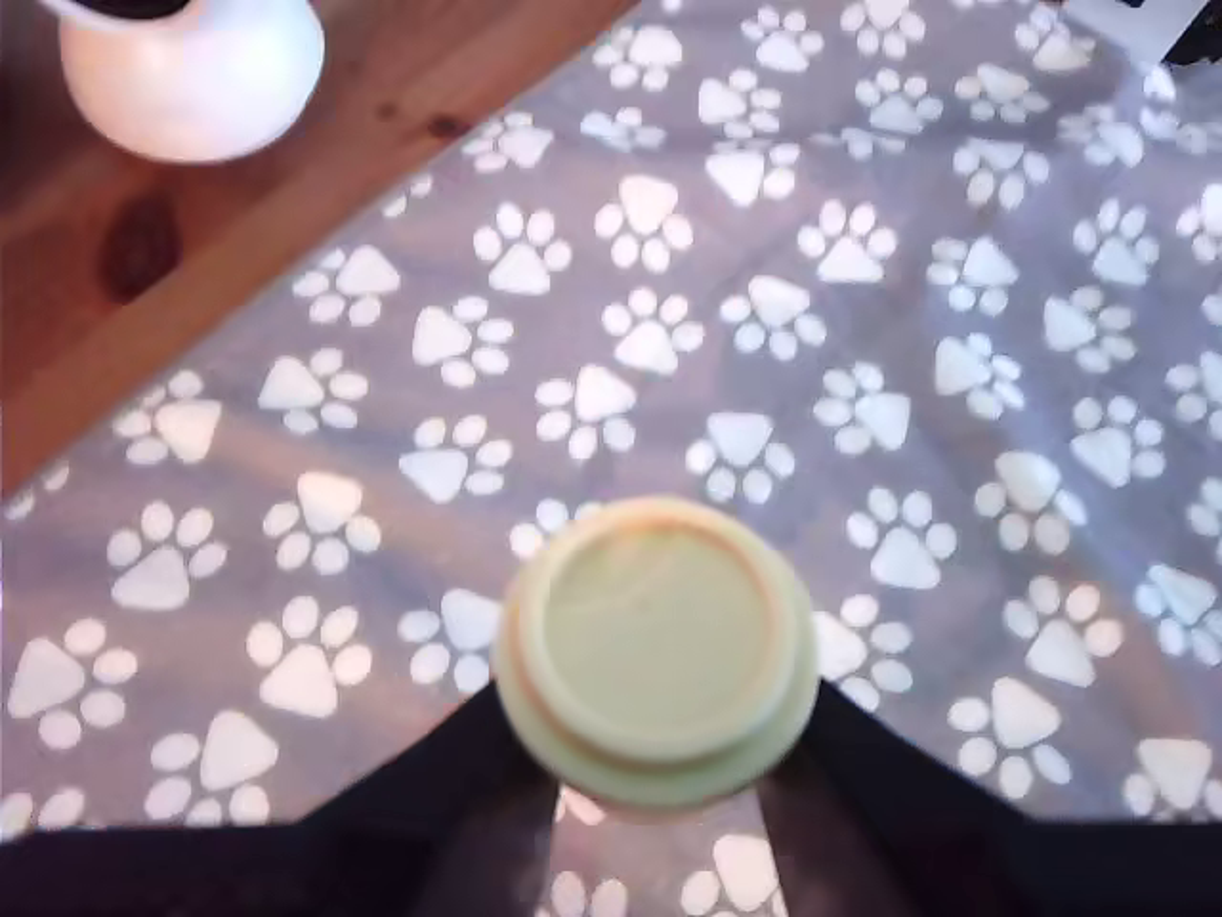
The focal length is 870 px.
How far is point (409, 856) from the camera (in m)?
0.07
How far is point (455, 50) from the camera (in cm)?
32.8
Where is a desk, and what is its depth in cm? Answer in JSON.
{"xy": [115, 289], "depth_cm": 27.6}
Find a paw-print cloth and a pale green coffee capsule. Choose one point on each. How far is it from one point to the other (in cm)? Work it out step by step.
Paw-print cloth: at (900, 289), depth ≈ 29.8 cm
Pale green coffee capsule: at (655, 648), depth ≈ 8.4 cm
Gap across the image ≈ 12.2 cm
Depth gap = 29.8 − 8.4 = 21.4 cm
Total distance = √(gap across the image² + depth gap²) = √(12.2² + 21.4²) = 24.6 cm
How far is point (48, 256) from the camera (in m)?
0.28
